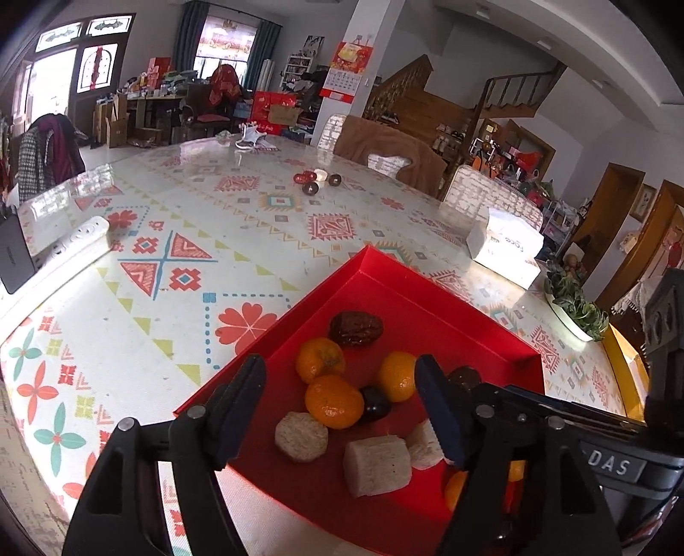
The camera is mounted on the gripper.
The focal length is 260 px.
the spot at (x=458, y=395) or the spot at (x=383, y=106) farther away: the spot at (x=383, y=106)
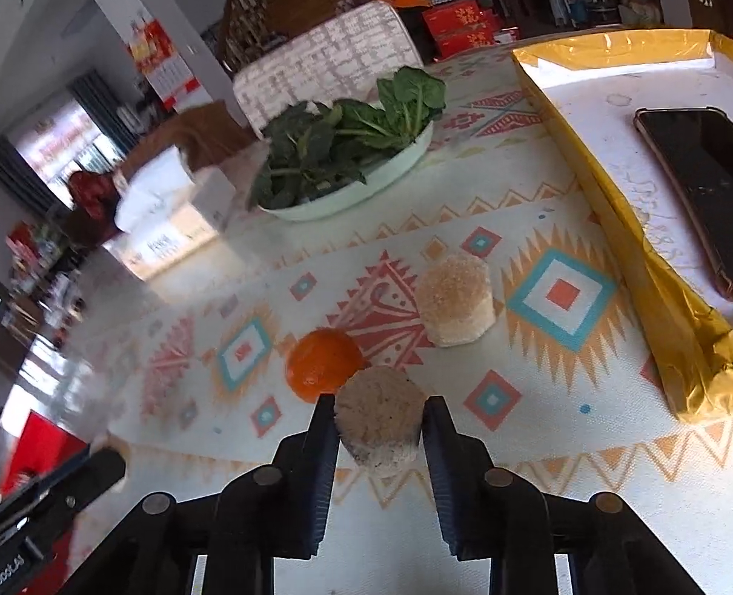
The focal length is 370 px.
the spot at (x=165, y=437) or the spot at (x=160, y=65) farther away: the spot at (x=160, y=65)
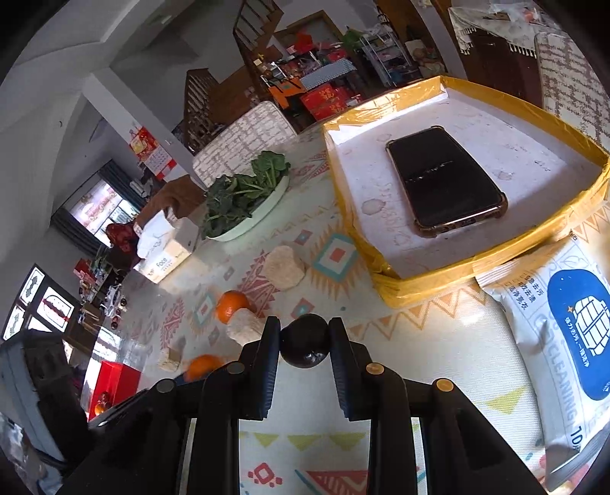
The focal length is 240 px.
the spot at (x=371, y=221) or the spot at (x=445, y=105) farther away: the spot at (x=445, y=105)
